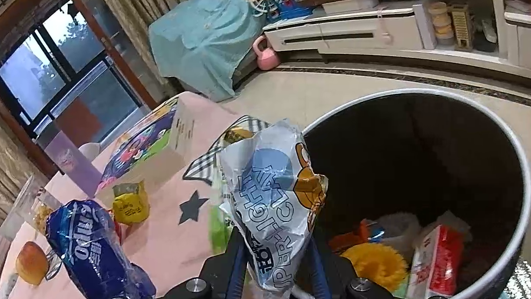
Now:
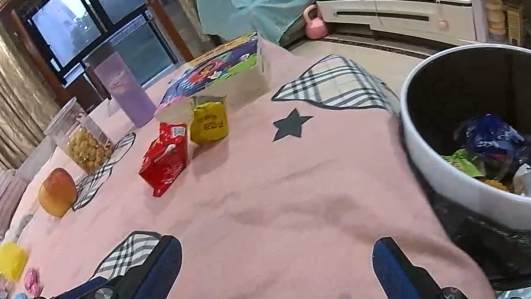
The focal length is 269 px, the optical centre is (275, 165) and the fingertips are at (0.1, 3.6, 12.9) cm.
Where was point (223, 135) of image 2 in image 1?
[144, 217]
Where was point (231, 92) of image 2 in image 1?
[148, 175]
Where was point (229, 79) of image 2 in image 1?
[146, 161]
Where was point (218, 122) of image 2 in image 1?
[136, 208]
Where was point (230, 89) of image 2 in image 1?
[147, 172]
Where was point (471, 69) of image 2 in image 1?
[372, 121]
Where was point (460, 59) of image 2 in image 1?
[357, 114]
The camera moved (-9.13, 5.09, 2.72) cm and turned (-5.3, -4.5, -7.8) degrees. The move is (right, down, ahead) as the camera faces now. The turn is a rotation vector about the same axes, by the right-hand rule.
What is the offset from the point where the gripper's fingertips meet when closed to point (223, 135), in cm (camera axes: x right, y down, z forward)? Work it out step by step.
Same point in image 1: (144, 217)
Lens distortion: too large to triangulate
Depth ≈ 31.0 cm
Right of the camera ≈ -6.1 cm
Down from the camera ≈ -3.6 cm
From the fingertips = (right, down, depth) − fingertips = (-6.1, -3.6, 31.0) − (0.1, 3.6, 12.9) = (-6.2, -7.2, 18.1) cm
Between the fingers? no
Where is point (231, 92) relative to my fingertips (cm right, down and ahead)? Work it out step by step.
Same point in image 1: (148, 175)
Lens distortion: too large to triangulate
Depth ≈ 35.1 cm
Right of the camera ≈ -5.9 cm
Down from the camera ≈ -9.9 cm
From the fingertips = (right, down, depth) − fingertips = (-5.9, -9.9, 35.1) − (0.1, 3.6, 12.9) = (-6.0, -13.5, 22.2) cm
Between the fingers? no
